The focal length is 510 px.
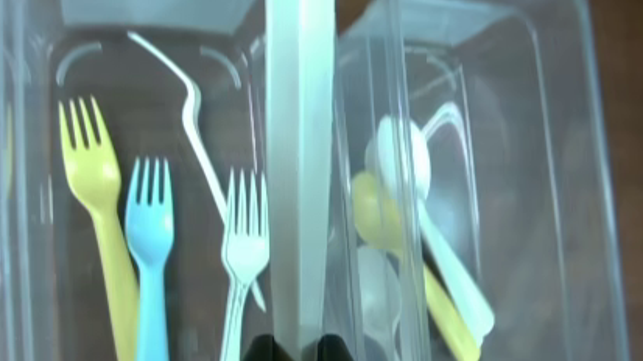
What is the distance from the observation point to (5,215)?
246 mm

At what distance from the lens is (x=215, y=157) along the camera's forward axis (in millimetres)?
293

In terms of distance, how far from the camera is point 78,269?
258 millimetres

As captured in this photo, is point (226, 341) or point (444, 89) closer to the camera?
point (226, 341)

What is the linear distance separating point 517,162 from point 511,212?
3.9cm

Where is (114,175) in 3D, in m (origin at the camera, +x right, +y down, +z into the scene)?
(-0.109, -0.003, 0.263)

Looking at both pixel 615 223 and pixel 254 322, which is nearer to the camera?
pixel 254 322

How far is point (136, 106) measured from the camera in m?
0.28

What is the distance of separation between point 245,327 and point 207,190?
0.08m

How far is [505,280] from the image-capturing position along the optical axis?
14.67 inches

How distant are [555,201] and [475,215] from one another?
7.6 centimetres

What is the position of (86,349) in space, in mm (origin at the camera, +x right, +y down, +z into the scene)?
(-122, 87, 256)

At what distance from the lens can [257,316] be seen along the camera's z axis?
292 millimetres

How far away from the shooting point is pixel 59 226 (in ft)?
0.84

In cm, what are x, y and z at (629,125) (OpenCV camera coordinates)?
(26.8, -4.8, 44.7)

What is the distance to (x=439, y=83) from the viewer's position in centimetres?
36.4

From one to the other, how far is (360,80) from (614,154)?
253mm

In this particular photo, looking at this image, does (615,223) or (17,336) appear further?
(615,223)

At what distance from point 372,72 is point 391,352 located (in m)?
0.18

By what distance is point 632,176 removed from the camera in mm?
442

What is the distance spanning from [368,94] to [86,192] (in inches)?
6.92

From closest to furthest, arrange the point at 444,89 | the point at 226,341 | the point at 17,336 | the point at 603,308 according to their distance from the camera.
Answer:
the point at 17,336 < the point at 226,341 < the point at 444,89 < the point at 603,308

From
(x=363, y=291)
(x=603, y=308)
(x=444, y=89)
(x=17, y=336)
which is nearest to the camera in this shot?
(x=17, y=336)
